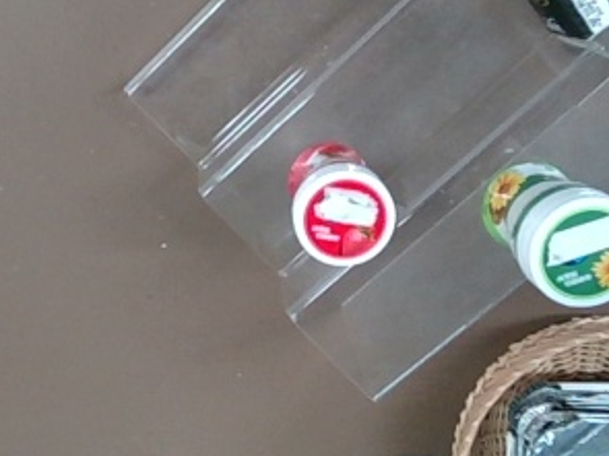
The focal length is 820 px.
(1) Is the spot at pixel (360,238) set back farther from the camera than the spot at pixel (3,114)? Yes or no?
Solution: No
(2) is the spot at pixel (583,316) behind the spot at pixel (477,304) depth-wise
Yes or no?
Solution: Yes
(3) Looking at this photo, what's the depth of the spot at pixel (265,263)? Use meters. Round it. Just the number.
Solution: 0.63
